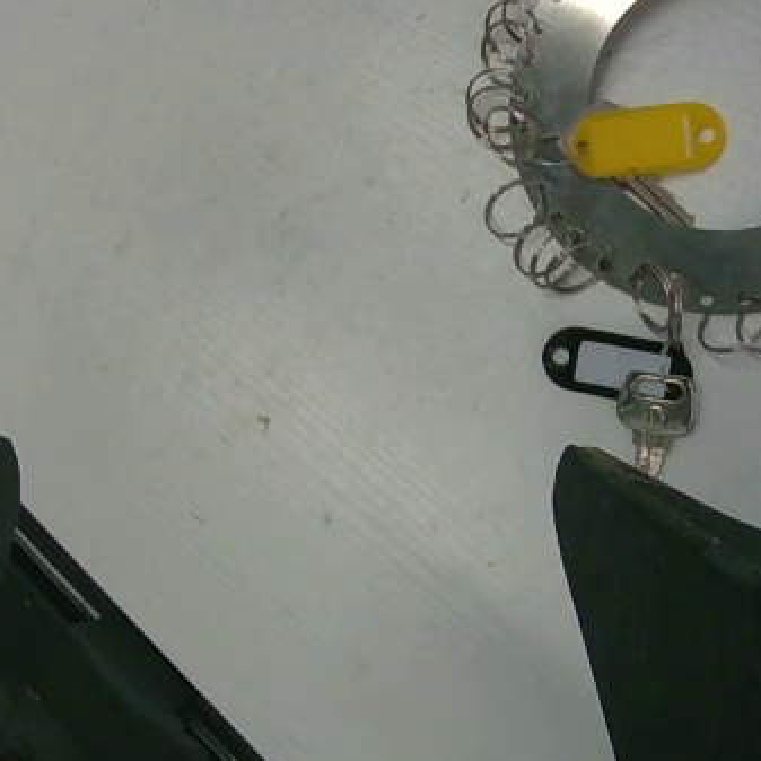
if the hand moves 20 centimetres straight ahead, does it still fall short of the yellow-tagged key
Answer in JSON.
Answer: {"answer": false}
Sideways adjustment for the yellow-tagged key in cm? A rough figure will do. Answer in JSON. Positive means right.
Answer: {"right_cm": 11}
